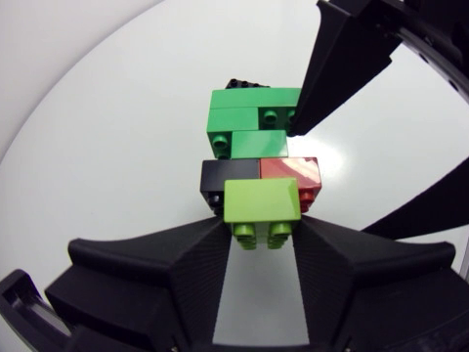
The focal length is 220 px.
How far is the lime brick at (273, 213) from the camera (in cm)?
9.1
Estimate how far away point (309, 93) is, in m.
0.115
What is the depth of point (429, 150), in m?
0.256
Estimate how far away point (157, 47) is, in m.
0.373
